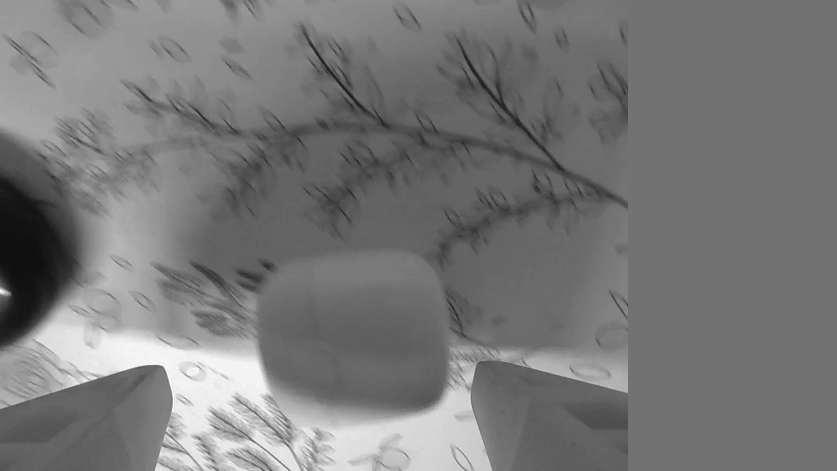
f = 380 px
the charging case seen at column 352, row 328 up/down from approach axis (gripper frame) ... Up 19 mm
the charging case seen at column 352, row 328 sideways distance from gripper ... Right 7 mm
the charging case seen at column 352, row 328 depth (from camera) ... 83 mm
